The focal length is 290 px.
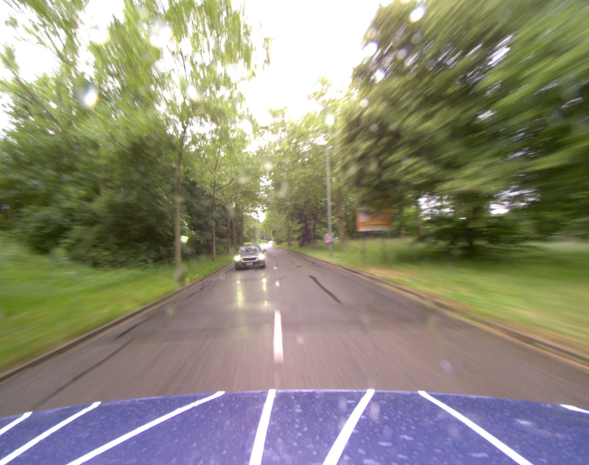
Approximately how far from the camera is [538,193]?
328 inches

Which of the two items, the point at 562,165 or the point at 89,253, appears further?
the point at 89,253

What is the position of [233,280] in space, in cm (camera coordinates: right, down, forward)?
(-283, 224, 1319)

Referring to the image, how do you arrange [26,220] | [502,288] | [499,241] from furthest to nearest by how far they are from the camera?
[26,220] > [499,241] > [502,288]

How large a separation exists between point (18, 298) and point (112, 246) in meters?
6.81

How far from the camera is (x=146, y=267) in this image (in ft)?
51.7

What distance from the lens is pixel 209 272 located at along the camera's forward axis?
15.7m

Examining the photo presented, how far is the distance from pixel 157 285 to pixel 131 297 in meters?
1.88

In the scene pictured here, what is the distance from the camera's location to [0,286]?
8612 mm

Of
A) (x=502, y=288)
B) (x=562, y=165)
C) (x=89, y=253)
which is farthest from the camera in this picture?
(x=89, y=253)

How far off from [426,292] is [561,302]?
278 centimetres

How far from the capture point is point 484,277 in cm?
984

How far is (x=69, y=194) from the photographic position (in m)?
15.5

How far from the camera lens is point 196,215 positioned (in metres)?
23.7

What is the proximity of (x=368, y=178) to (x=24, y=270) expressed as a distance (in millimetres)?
15159

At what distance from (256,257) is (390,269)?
765 centimetres

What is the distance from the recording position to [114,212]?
1388 cm

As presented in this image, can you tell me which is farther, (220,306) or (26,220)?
(26,220)

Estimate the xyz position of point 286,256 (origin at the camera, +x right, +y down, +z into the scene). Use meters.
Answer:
(-1.11, 2.98, 34.87)

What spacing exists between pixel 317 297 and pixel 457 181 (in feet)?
18.9

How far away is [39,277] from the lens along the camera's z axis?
1057cm

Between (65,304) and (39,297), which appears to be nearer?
(39,297)

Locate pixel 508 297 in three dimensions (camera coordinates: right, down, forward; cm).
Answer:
(471, 147, 681)
